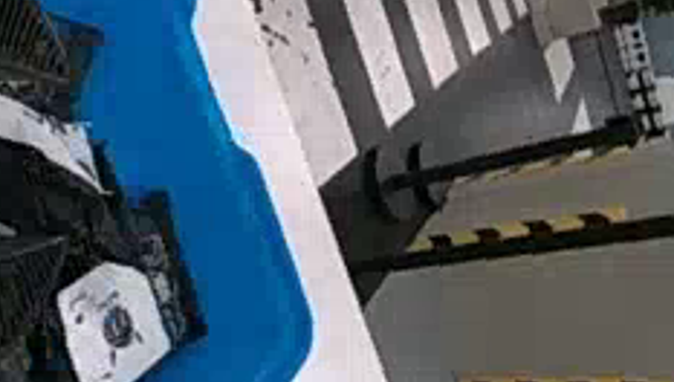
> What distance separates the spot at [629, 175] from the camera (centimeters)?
259.4 cm
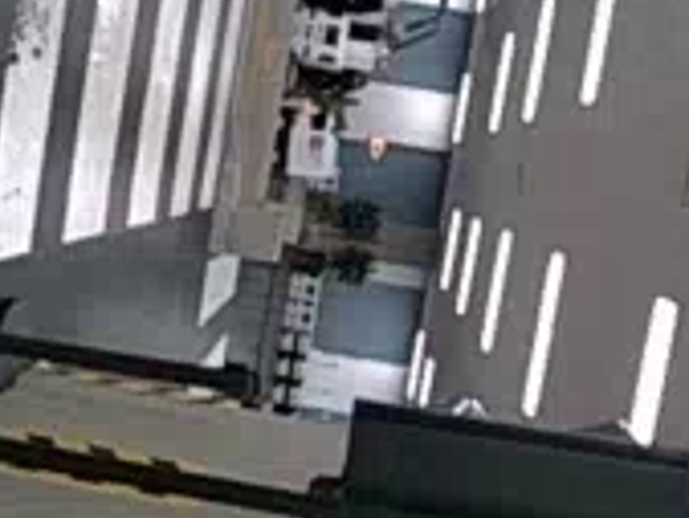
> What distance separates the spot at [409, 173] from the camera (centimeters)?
1111.1 cm
